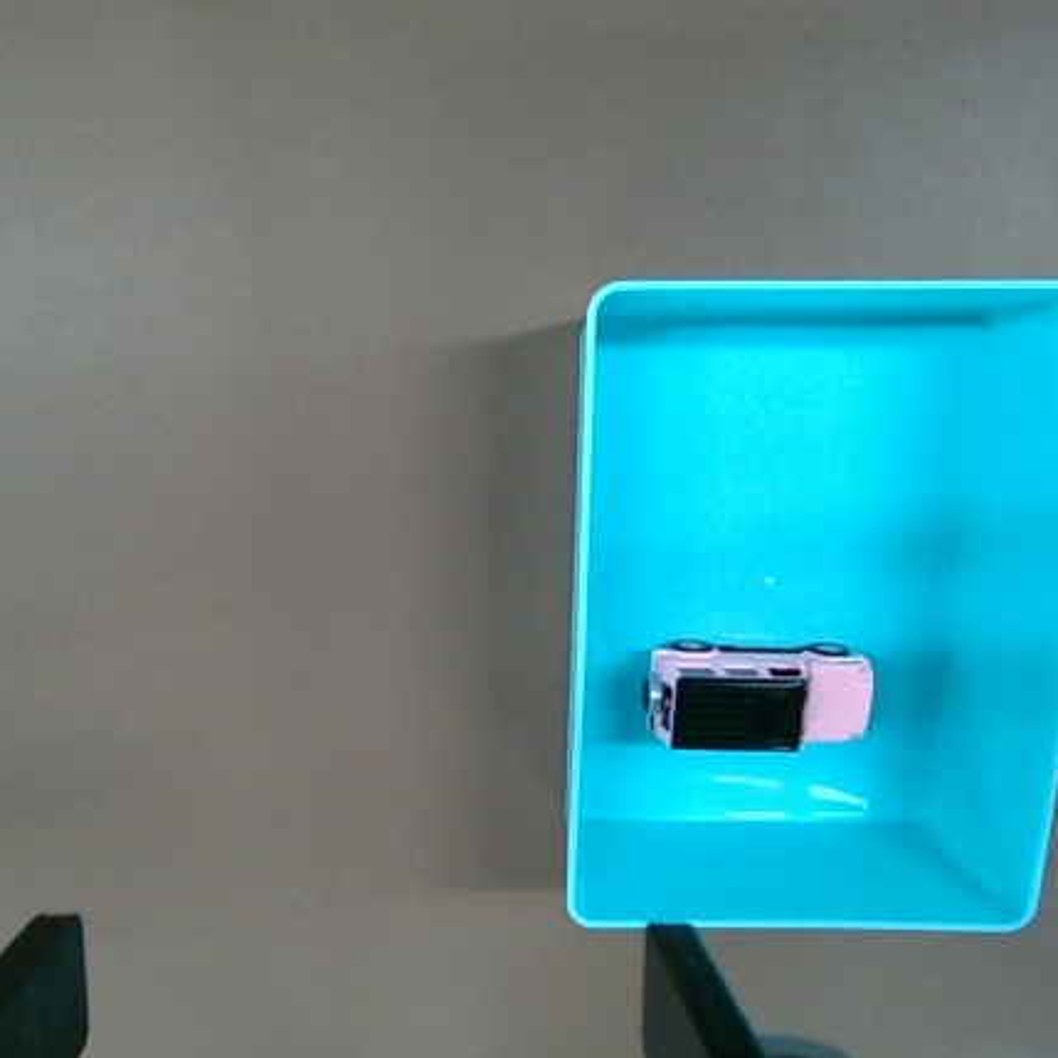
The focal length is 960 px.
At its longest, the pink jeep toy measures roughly 5.0in.
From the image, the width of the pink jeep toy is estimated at 2.2in.
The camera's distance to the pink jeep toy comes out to 20.2in.
